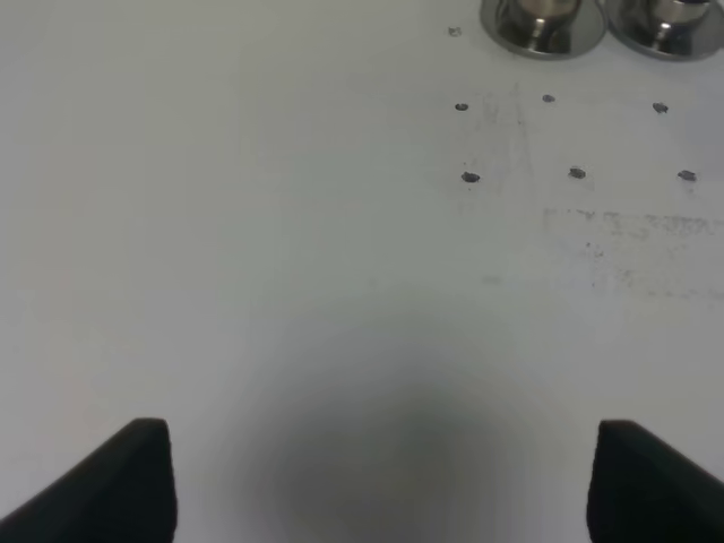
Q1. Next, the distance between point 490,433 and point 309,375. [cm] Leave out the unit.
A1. 9.4

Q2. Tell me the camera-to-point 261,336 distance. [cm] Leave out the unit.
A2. 36.2

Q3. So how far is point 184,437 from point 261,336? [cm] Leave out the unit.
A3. 6.4

